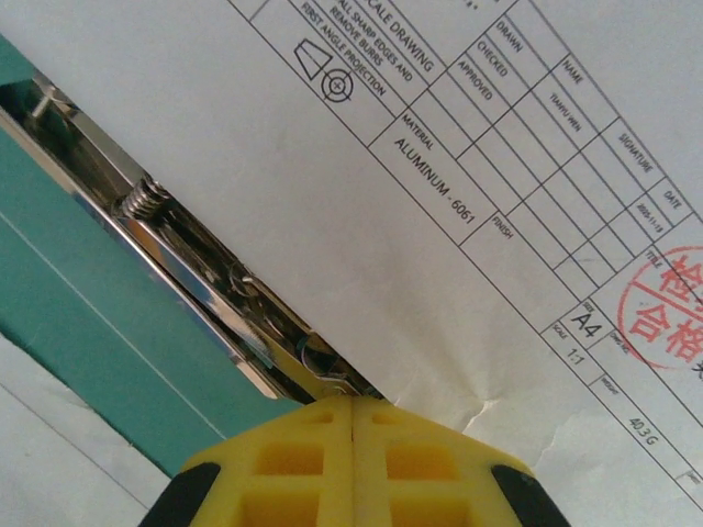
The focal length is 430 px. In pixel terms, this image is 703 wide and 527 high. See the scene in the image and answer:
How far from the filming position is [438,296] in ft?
0.27

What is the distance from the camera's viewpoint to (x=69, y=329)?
100 millimetres

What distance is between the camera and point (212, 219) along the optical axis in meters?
0.08

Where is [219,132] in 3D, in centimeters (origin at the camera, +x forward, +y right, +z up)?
(7.4, -2.2, 2.3)

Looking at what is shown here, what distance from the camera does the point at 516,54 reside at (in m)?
0.07

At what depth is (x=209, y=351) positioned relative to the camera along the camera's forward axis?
98 mm

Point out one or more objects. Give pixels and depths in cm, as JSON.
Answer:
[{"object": "folder", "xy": [77, 318], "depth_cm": 9.9}, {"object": "red stamp", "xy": [670, 309], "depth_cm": 8.0}, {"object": "shiny metal spring clip", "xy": [177, 258], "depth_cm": 8.8}]

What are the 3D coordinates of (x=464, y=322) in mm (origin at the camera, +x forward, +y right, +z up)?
(83, 22, -11)

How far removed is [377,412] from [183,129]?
62 mm

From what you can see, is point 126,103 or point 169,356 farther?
point 169,356

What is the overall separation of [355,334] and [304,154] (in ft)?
0.12

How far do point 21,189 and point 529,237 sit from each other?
0.10m

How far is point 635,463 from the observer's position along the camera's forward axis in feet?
0.30

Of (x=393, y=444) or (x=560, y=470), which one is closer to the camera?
(x=393, y=444)

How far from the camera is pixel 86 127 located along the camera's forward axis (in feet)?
0.28

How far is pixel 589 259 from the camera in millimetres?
78

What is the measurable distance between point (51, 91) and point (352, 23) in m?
0.06

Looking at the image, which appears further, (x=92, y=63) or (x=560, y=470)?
(x=560, y=470)
